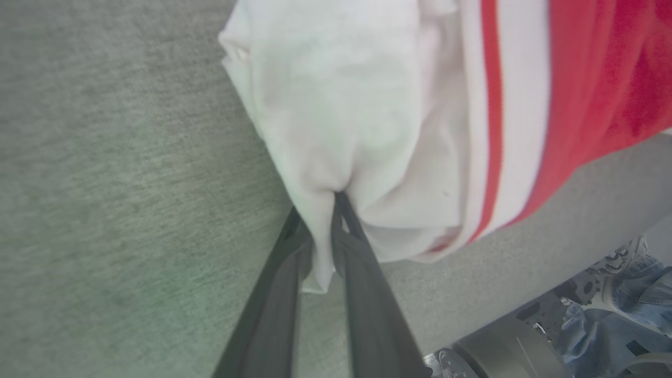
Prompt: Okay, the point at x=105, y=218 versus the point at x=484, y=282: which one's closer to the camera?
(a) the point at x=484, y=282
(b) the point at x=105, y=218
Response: (b)

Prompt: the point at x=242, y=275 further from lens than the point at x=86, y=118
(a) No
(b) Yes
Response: (b)

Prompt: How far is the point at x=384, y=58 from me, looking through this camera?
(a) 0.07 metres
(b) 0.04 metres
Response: (a)

